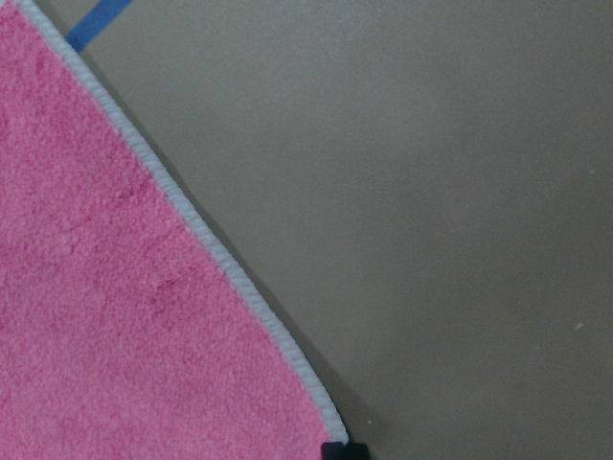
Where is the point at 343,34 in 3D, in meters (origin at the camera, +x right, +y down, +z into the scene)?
(0.014, -0.071, 0.162)

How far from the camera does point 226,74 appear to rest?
17.0 cm

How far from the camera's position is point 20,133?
0.605 ft

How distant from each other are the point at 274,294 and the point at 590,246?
11.0cm

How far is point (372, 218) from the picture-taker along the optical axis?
0.527 ft

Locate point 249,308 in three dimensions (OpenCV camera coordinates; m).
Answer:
(-0.021, 0.030, 0.169)

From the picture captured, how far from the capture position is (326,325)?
16.4cm

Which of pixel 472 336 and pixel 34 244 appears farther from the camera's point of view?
pixel 34 244

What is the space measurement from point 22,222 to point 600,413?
0.228 metres

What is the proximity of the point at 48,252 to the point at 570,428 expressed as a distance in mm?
207

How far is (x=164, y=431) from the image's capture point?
176 millimetres

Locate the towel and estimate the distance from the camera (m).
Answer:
(124, 316), 0.177 m

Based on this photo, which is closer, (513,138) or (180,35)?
(513,138)

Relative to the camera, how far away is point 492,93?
0.153 m

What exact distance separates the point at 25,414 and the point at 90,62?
0.150 m

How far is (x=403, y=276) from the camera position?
6.25 inches

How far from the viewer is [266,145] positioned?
168mm

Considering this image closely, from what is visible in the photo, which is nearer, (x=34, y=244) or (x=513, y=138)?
(x=513, y=138)
